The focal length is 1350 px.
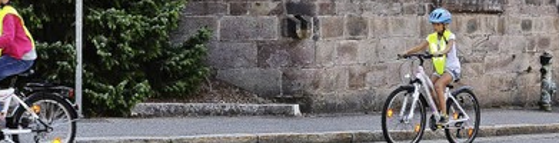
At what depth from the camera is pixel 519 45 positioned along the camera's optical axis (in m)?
22.8

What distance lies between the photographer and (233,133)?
1351cm

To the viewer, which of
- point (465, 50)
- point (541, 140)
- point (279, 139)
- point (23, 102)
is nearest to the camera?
point (23, 102)

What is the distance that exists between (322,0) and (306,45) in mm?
603

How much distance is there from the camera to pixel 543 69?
76.2ft

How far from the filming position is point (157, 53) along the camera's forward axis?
15.6 metres

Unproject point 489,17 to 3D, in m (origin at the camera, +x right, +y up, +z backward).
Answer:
(3.39, 0.87, -21.67)

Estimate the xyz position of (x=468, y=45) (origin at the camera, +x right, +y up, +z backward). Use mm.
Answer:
(2977, 417, -21187)

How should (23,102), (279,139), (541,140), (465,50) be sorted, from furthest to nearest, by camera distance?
(465,50) → (541,140) → (279,139) → (23,102)

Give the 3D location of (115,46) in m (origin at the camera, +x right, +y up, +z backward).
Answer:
(-1.84, 0.28, -15.18)

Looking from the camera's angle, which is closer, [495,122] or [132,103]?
[132,103]

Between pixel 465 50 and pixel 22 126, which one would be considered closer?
pixel 22 126

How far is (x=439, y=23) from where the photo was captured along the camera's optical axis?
14119mm

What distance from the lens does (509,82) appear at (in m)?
22.6

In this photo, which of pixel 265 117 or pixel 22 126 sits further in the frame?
pixel 265 117

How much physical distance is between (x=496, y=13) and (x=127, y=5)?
8352mm

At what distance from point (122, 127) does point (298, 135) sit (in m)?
1.81

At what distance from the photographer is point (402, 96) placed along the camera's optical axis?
1359 cm

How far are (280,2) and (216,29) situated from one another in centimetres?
86

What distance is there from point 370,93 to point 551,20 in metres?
6.51

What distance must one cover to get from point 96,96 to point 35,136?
12.5 ft

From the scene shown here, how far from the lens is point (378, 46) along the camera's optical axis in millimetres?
18551

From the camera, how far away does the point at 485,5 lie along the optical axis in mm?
21437
